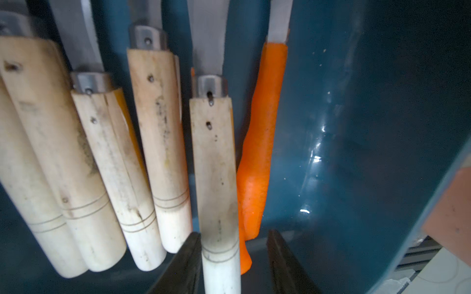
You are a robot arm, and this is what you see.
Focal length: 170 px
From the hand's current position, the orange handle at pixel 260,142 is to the right.
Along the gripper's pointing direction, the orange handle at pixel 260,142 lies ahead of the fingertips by four centimetres.
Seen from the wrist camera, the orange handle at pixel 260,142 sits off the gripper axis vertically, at four centimetres up.
